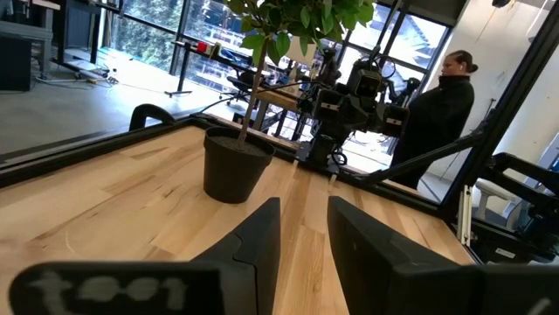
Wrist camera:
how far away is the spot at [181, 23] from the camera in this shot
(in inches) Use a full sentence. The spot at [181, 23] has a depth from the camera of 167.7 inches.
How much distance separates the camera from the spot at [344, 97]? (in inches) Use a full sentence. Looking through the camera, the spot at [344, 97] is about 21.9 inches away.
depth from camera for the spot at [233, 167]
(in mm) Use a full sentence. The spot at [233, 167] sits 439 millimeters from the camera.
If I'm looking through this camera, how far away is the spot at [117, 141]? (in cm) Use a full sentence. The spot at [117, 141] appears at a camera distance of 51.8 centimeters.
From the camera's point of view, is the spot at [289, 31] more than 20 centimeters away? yes
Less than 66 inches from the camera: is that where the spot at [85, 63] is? no
